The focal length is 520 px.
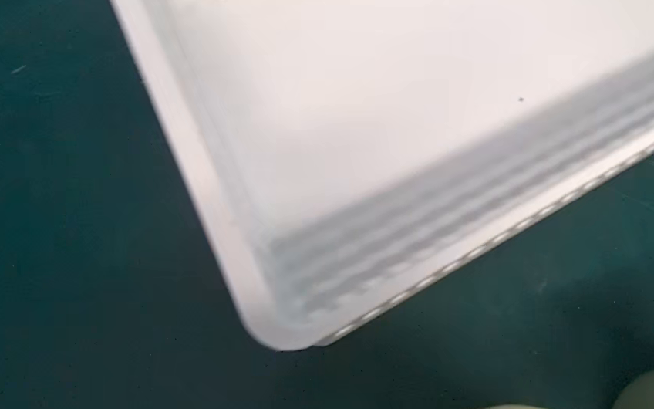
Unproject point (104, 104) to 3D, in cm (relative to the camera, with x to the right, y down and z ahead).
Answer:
(-12.1, -5.4, 31.6)

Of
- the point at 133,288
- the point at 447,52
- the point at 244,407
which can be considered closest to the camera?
the point at 244,407

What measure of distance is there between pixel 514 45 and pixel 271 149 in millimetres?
160

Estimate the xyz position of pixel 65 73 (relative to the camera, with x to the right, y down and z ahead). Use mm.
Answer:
(-146, -72, 325)

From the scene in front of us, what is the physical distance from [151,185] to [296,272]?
0.09m

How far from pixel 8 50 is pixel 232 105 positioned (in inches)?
5.43

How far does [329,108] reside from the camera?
0.30 meters

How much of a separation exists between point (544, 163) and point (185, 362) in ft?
0.69

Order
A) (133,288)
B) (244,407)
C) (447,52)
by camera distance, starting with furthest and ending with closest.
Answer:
(447,52), (133,288), (244,407)

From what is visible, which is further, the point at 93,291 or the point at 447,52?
the point at 447,52

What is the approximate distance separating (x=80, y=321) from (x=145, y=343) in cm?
3.3

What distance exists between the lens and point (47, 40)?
333mm

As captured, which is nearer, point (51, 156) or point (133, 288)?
point (133, 288)

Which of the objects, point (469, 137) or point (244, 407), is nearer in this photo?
point (244, 407)

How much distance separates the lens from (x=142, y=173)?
300 mm

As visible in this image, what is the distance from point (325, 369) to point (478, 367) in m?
0.07

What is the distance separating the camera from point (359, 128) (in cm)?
29.4

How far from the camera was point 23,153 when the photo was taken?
0.31 meters

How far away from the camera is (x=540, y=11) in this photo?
30.9 cm

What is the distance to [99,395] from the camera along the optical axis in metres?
0.27

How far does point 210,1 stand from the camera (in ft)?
1.08

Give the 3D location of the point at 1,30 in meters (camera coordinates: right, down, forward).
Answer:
(-0.188, -0.099, 0.339)

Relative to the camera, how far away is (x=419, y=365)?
0.26m
